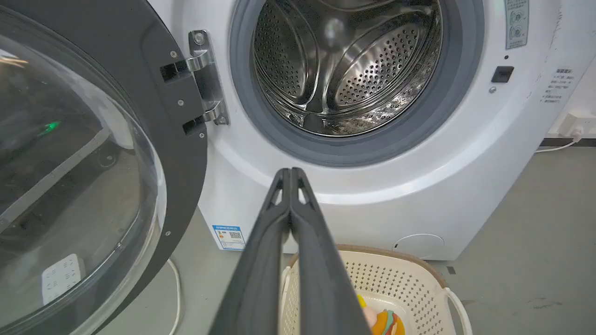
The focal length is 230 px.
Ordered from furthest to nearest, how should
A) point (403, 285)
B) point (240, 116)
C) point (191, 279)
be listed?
point (191, 279), point (403, 285), point (240, 116)

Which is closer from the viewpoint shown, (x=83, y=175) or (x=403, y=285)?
(x=83, y=175)

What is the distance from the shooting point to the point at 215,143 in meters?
0.399

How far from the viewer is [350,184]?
0.448 meters

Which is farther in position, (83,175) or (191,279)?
(191,279)

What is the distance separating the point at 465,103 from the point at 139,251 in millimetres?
465

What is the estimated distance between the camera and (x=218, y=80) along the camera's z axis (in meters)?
0.339

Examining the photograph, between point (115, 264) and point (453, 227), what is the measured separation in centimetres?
58.7

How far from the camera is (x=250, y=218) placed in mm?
517

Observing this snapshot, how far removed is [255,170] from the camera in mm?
443

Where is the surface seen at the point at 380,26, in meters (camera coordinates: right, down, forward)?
(0.222, -0.358, 0.591)

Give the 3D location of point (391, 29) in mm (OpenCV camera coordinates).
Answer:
(253, -352, 594)

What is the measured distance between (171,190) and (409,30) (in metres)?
0.673

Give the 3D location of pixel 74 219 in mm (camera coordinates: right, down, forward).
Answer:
(-268, 70, 263)

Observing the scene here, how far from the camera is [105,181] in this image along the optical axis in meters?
0.269

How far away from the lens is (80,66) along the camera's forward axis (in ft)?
0.663

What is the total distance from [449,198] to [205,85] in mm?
470

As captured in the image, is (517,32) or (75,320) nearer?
(75,320)

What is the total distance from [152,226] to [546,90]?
51.8cm

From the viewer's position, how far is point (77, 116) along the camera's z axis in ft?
0.705

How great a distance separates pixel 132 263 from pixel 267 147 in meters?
0.253

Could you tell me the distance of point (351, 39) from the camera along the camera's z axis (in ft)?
2.036

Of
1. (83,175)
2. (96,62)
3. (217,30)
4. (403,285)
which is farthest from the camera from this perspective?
(403,285)
